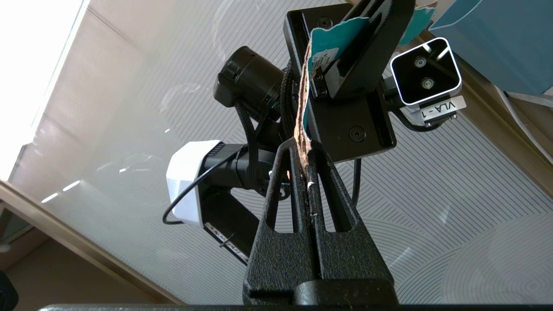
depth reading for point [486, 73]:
442 mm
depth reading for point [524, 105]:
548 mm
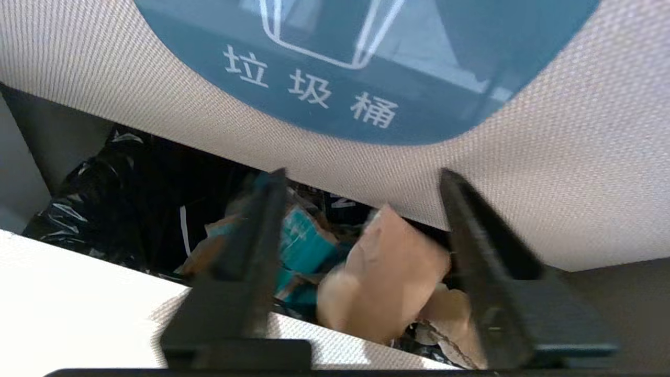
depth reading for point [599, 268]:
193 mm
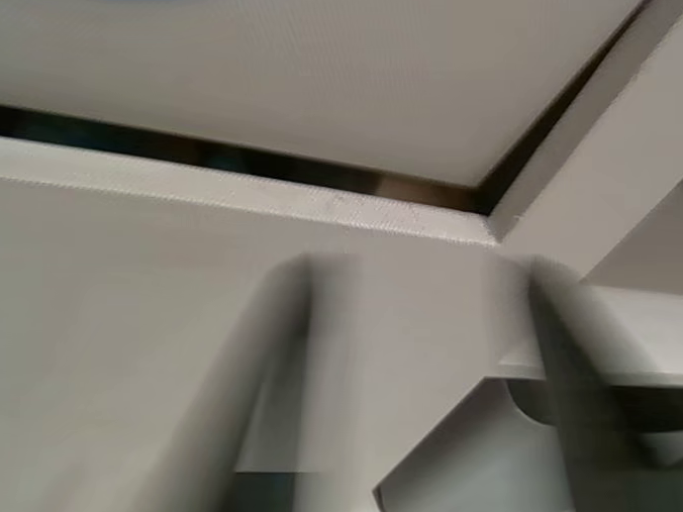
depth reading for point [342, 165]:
219 mm
